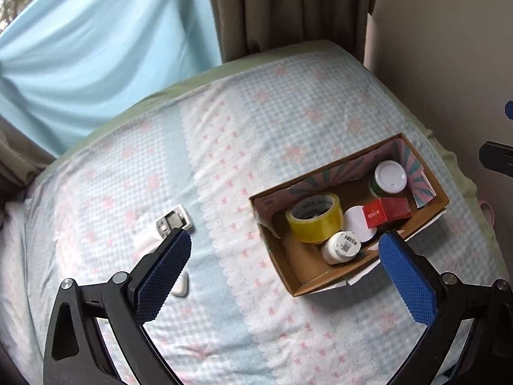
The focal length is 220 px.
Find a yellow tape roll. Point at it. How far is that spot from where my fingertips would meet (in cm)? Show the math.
Where the fingertips would meet: at (285, 225), depth ≈ 13.1 cm
Yellow tape roll: at (314, 219), depth ≈ 34.9 cm
Forward = object depth - fingertip depth = 34.9 - 13.1 = 21.8 cm
Right of the fingertips ≈ 4.6 cm
Down from the fingertips ≈ 4.9 cm
Distance = sqrt(forward^2 + right^2 + down^2) = sqrt(21.8^2 + 4.6^2 + 4.9^2) = 22.8 cm
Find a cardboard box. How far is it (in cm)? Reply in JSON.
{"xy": [300, 265], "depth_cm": 38.5}
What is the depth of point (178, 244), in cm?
9.7
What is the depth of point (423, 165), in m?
0.36
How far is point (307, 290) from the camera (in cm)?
28.1
